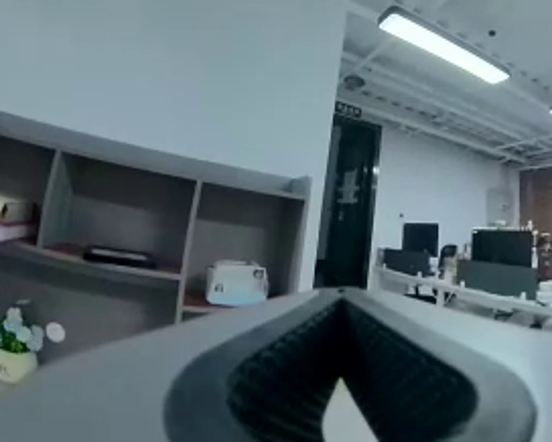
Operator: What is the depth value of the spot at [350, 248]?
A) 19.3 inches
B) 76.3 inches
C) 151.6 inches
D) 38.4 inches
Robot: C
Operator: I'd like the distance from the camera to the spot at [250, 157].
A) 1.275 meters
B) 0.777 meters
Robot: B
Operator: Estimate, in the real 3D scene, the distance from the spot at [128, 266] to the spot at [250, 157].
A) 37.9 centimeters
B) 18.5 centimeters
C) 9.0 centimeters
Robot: A
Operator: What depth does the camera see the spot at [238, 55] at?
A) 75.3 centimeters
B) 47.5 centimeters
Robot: A
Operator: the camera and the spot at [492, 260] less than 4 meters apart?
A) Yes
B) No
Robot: A
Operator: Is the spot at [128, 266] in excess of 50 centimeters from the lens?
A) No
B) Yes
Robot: B
